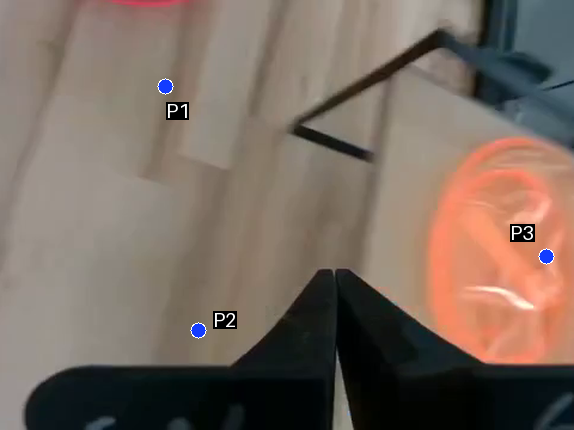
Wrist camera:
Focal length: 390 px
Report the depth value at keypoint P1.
Approx. 309 mm.
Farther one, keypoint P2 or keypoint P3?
Keypoint P2.
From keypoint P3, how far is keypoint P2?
Approx. 266 mm.
